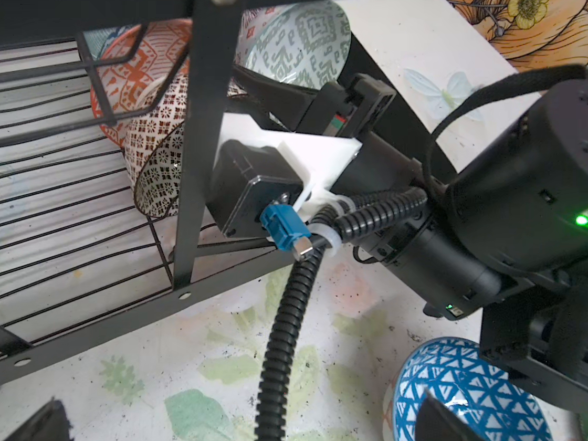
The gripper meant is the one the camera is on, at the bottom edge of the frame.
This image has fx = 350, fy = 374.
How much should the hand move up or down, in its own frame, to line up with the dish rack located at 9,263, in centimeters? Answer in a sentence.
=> It's 6.1 cm down in the gripper's frame.
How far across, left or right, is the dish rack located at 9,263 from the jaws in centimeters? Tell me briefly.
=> Best guess: 17.6 cm to the left.
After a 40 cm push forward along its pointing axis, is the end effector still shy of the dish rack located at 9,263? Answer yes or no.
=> no
